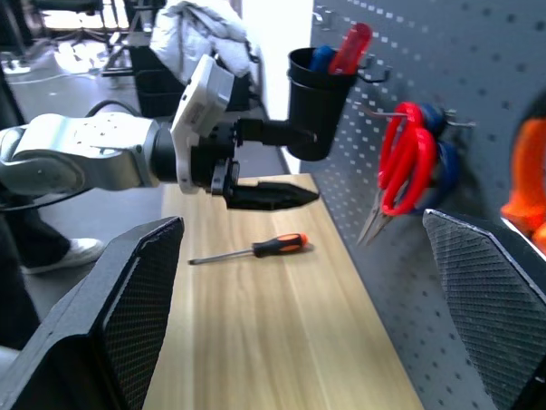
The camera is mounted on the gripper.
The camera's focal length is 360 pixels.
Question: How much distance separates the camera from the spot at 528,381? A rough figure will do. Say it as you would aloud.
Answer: Six centimetres.

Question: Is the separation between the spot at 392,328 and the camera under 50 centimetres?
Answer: Yes.

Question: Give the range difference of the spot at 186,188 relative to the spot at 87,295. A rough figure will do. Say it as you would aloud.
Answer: Twenty-seven centimetres.

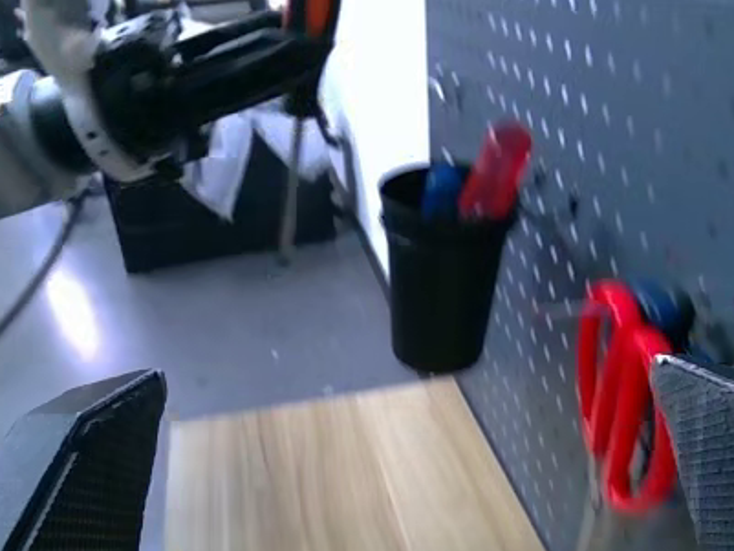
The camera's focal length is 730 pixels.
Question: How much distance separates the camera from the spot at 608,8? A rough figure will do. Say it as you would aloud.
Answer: Thirty-three centimetres.

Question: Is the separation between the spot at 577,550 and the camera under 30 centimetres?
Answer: No.

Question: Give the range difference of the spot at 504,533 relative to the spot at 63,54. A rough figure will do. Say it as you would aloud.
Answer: Twenty-one centimetres.

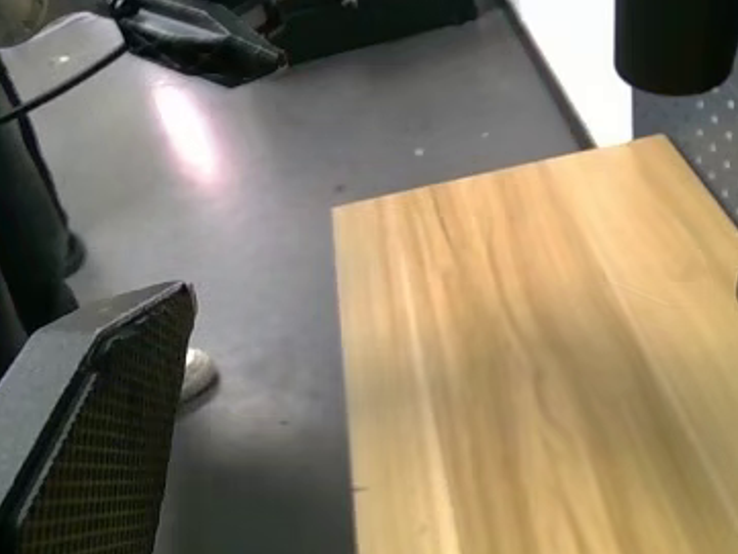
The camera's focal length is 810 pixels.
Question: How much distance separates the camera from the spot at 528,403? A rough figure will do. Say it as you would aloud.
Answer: Forty-nine centimetres.

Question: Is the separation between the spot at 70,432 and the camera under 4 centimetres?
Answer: No.

